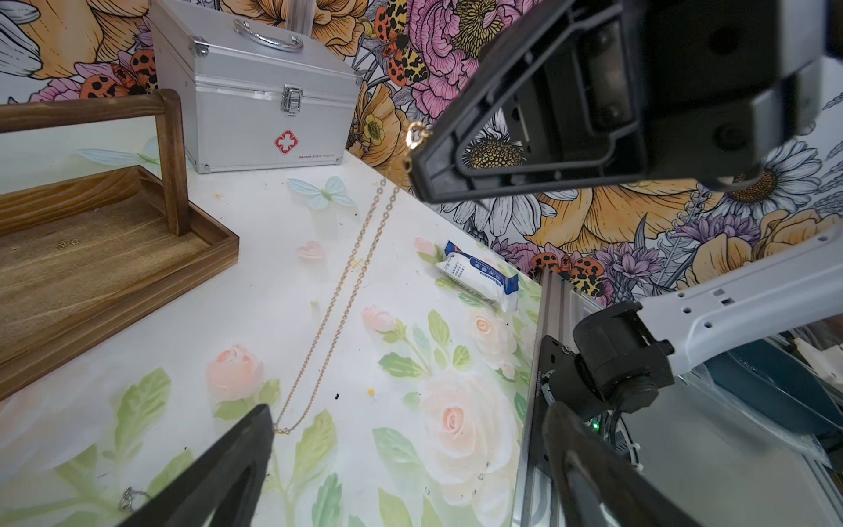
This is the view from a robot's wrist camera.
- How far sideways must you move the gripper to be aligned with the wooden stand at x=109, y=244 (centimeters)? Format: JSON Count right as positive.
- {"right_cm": -30.7}
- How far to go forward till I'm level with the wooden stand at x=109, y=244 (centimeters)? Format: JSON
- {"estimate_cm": 21.0}
